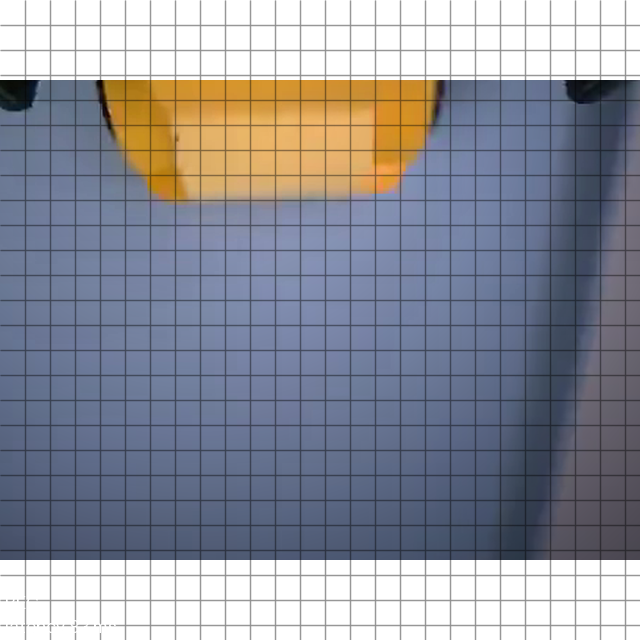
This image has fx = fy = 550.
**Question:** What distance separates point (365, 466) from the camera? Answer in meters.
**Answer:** 0.148 metres

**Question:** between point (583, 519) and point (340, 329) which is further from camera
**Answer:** Point (583, 519)

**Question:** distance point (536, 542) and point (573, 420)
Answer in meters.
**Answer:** 0.040 metres

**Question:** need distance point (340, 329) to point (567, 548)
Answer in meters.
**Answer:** 0.100 metres

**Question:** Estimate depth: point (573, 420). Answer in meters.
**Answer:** 0.153 metres

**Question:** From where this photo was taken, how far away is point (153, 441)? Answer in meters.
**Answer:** 0.140 metres

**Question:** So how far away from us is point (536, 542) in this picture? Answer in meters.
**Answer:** 0.166 metres

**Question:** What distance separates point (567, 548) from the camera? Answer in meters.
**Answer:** 0.169 metres

